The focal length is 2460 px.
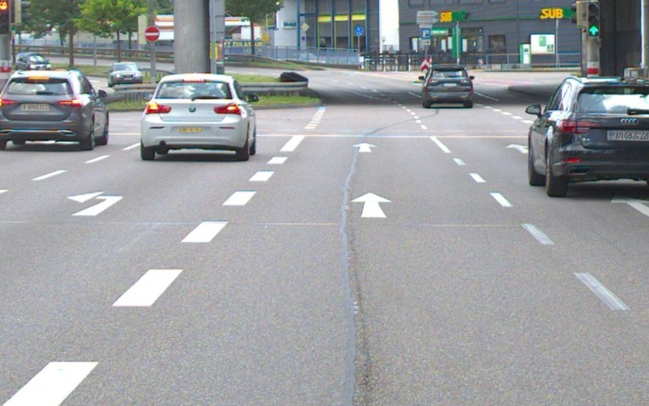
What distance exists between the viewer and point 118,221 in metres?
24.2

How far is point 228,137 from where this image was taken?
39.8m

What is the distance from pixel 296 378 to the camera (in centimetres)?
1219

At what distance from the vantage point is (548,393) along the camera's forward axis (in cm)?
1160

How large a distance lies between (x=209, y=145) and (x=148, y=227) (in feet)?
56.5

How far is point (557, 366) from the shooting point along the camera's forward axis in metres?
12.8

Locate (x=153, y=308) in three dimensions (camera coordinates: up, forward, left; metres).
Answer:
(-0.66, 15.50, 1.07)

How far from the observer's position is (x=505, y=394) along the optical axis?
11.6m

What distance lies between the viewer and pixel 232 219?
24.5 meters

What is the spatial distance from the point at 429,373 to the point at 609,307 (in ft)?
11.9

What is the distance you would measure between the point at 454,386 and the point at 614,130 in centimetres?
1625

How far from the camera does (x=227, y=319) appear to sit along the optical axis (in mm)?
14941

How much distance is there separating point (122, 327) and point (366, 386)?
2754mm

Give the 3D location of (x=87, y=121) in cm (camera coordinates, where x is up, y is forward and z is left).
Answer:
(144, 4381, 420)

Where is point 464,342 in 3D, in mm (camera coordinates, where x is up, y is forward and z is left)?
(-775, 13802, -781)

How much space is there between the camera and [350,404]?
1119 centimetres
